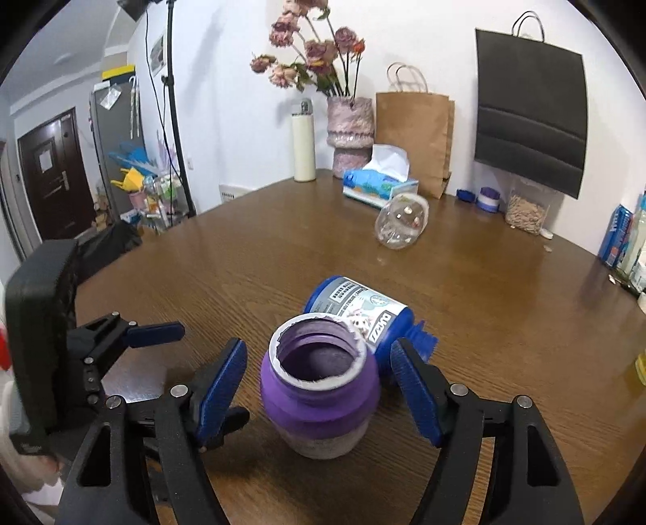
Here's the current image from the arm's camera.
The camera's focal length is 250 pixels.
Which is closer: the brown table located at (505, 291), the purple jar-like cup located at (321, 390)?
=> The purple jar-like cup.
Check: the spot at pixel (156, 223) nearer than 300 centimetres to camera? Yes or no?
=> Yes.
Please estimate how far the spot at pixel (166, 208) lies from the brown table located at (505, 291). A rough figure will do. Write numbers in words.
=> One hundred ninety-five centimetres.
